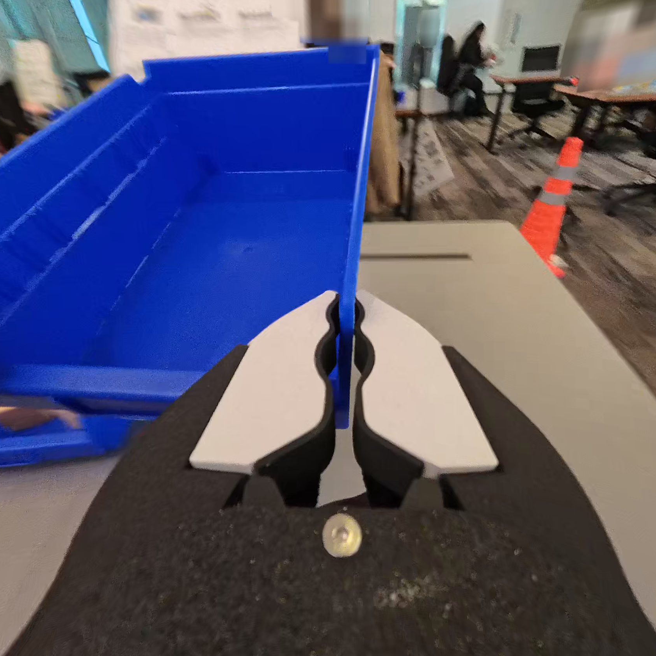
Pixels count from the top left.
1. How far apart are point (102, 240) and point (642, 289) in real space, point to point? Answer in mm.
About 2299 mm
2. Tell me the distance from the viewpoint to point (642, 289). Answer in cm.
About 158.4 cm
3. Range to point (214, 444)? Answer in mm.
About 69 mm
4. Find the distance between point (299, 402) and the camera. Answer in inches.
About 3.0 in
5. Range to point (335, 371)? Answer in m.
About 0.145 m
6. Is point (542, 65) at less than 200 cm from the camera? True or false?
False
